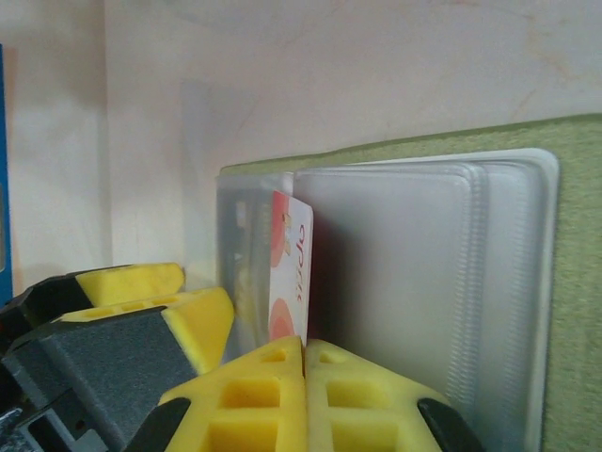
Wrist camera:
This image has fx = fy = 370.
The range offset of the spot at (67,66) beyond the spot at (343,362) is 489mm.
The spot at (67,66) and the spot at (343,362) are 672mm apart.
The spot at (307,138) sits 126mm from the camera.
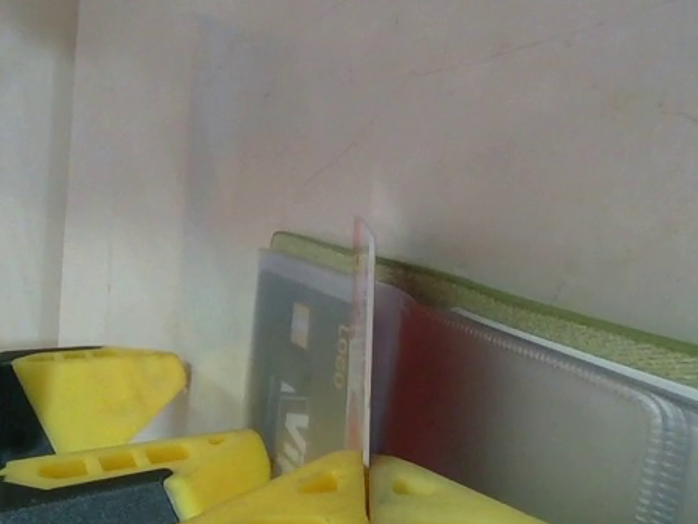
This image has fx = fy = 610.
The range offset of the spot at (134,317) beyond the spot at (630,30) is 243mm.
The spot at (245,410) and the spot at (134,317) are 158mm apart.
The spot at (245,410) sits 204mm from the camera.
